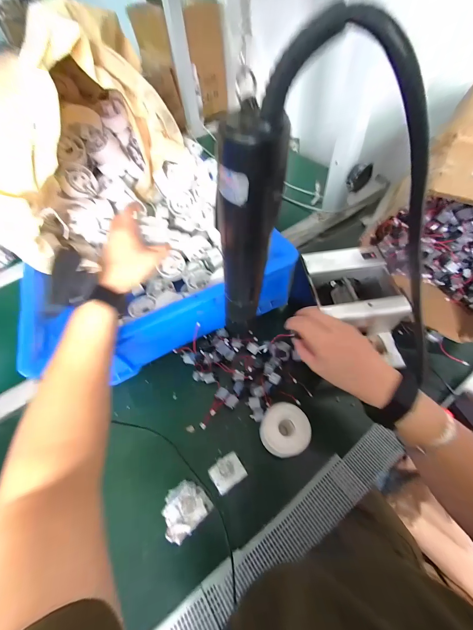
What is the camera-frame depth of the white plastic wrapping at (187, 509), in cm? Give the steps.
Edges: (205, 492), (165, 537)
Real size parallel to the image plane ≈ 8.4 cm
Apparent size = √((205 − 165)² + (537 − 492)²) = 60 px
Focal length ≈ 250 px
Distance = focal length × real size / apparent size = 250 × 8.4 / 60 = 35.0 cm
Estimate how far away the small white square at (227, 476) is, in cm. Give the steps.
Edges: (212, 482), (242, 464)
Real size parallel to the image plane ≈ 5.1 cm
Apparent size = √((242 − 212)² + (482 − 464)²) = 35 px
Distance = focal length × real size / apparent size = 250 × 5.1 / 35 = 36.4 cm
